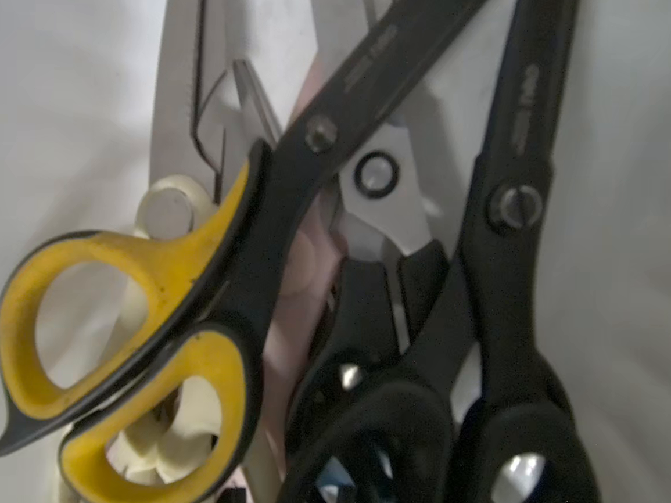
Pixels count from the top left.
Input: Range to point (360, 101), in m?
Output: 0.085 metres
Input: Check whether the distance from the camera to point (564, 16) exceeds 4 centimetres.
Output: yes
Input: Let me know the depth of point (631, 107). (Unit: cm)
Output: 9.5 centimetres
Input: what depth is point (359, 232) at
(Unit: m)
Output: 0.091 metres
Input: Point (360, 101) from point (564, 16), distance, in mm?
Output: 38 millimetres
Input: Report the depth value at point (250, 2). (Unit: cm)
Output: 10.6 centimetres
